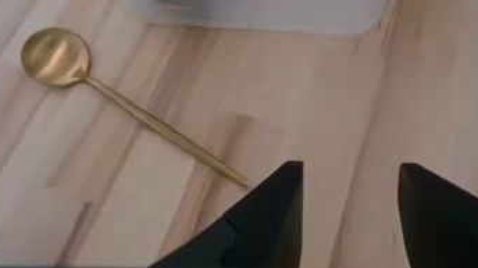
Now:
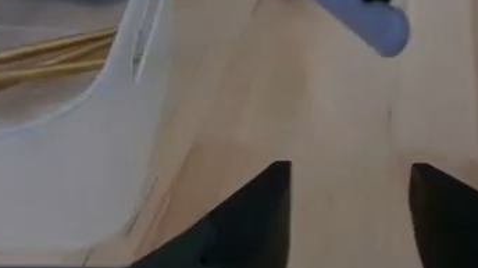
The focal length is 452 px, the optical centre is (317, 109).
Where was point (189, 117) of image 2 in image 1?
out of view
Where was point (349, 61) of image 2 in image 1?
out of view
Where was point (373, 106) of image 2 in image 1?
out of view
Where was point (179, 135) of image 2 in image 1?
out of view
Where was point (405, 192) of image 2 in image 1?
out of view
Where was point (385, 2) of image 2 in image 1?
moved
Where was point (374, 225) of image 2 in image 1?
out of view
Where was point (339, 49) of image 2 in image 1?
out of view
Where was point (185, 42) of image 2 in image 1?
out of view
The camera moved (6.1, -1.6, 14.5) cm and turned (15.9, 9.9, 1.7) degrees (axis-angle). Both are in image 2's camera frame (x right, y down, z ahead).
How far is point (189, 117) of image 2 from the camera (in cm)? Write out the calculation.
In image 1: out of view, so can't triangulate
Depth ≈ 21.6 cm
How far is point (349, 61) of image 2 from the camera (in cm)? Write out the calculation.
In image 1: out of view, so can't triangulate
Depth ≈ 25.4 cm
